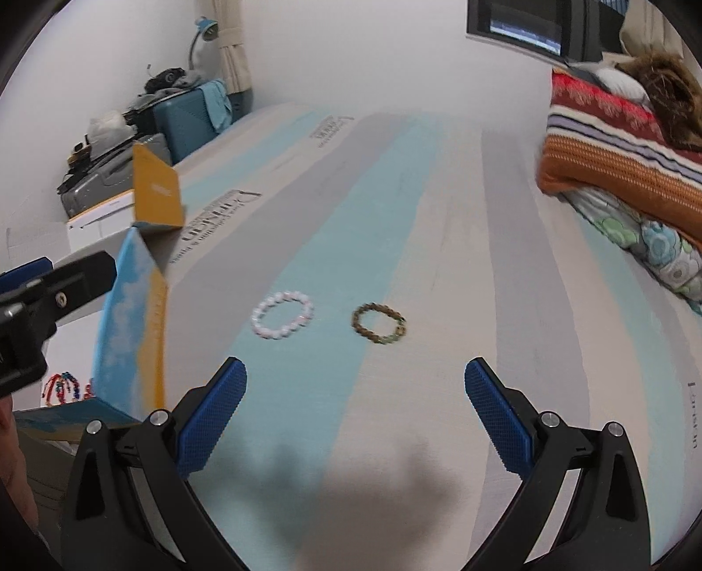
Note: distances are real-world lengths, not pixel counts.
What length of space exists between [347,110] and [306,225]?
2.568 ft

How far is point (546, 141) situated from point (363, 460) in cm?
85.5

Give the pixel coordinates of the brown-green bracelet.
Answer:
[379, 323]

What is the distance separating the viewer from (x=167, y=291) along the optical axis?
0.343m

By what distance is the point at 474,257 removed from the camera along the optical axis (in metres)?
0.405

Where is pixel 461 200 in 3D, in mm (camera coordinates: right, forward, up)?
(241, 539, 187)

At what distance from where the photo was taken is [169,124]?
2.391 feet

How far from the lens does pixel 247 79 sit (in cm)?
92.0

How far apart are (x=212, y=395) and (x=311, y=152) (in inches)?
30.87

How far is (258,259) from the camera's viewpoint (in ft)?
1.301

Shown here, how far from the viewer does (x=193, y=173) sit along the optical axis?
2.181ft

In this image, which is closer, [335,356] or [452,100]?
[335,356]

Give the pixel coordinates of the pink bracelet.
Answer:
(283,315)

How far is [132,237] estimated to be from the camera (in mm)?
252

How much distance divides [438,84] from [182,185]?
966mm

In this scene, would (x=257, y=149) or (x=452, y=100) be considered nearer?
(x=257, y=149)

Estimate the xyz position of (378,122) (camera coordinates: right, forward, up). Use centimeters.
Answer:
(9.6, 86.6, 59.5)

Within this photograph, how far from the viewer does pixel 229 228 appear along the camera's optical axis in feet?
1.509

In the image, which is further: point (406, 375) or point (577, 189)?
point (577, 189)

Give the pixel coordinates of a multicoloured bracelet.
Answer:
(62,387)
